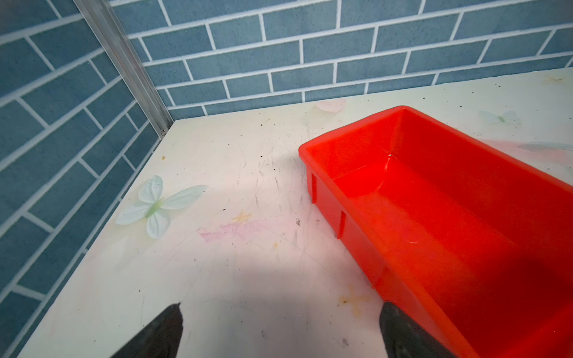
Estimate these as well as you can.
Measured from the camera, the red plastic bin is 0.176 meters away.
